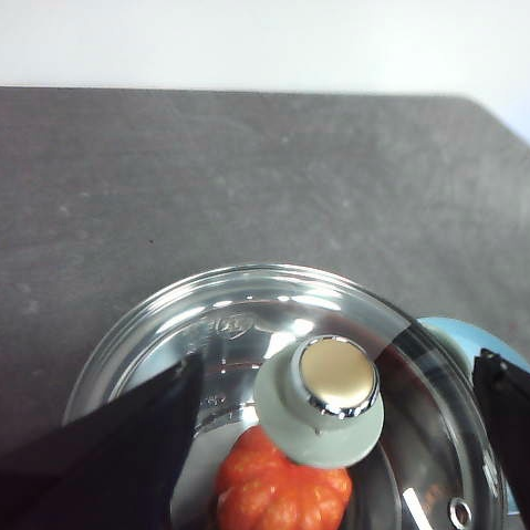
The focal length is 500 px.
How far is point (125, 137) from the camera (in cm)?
61.5
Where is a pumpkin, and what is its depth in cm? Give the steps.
Pixel: (282, 491)
Opposite edges: (216, 478), (349, 478)
Size in pixels = 349 - 216 = 133 px
Actual size ≈ 7.9 cm
Depth = focal length × actual size / size in pixels = 500 × 7.9 / 133 = 29.7 cm
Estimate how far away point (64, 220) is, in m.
0.497
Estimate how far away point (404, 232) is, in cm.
67.4
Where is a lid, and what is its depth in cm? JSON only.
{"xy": [278, 377], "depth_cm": 24.9}
